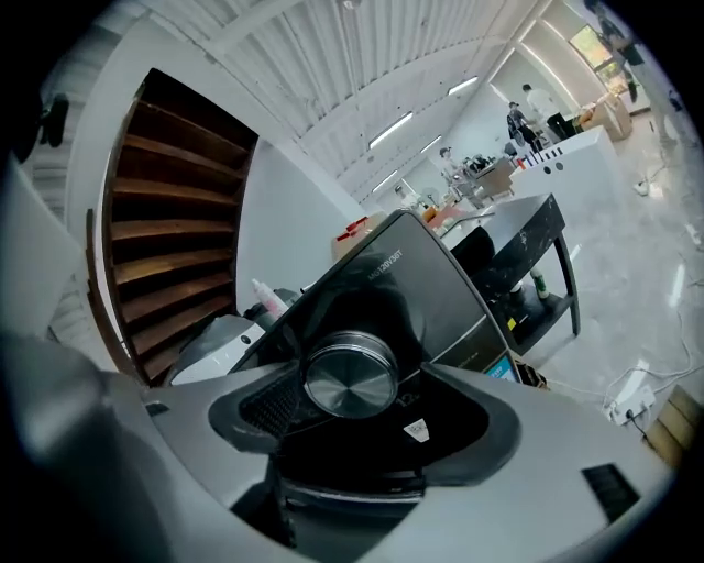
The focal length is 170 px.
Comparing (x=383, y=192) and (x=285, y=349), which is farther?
(x=383, y=192)

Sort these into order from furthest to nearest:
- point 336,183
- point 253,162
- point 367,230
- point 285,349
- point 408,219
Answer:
point 336,183 > point 253,162 > point 367,230 > point 285,349 > point 408,219

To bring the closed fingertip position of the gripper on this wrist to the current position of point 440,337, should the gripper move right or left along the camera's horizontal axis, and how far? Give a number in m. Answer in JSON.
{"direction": "right", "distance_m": 0.066}

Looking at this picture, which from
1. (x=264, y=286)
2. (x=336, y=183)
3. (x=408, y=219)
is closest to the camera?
(x=408, y=219)

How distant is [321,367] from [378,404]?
0.046 m

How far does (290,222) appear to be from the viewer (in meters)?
1.538

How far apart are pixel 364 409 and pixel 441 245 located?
122 millimetres

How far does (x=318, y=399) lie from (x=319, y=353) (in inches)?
1.83

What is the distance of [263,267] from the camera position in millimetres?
1639

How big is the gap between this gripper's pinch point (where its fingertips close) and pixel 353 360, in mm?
15

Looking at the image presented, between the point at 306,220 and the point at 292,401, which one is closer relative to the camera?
the point at 292,401

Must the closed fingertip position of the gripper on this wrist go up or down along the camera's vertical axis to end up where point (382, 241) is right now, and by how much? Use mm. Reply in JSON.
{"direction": "up", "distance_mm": 79}

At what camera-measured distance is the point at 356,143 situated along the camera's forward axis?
110.78 inches

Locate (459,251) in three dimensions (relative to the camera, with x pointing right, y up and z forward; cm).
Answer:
(43.8, 13.3, 62.7)

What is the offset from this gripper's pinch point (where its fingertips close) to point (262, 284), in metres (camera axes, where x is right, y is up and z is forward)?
(-0.372, 0.047, 0.523)

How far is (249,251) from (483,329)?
6.466 ft

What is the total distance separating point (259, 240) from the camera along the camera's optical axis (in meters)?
1.570

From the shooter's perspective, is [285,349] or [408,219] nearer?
[408,219]

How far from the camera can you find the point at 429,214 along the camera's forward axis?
225.7 centimetres

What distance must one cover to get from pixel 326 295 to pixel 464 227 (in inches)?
45.19

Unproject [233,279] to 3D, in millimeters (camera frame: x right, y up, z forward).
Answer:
(-1376, 34, 1646)

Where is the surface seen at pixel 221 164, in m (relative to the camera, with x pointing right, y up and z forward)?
(-1.255, 1.118, 1.115)

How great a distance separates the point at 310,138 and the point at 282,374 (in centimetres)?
277.4

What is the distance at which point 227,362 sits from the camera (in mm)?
532

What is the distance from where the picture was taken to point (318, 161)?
8.409ft

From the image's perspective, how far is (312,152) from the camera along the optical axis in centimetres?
223.3

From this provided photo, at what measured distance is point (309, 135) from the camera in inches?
71.88
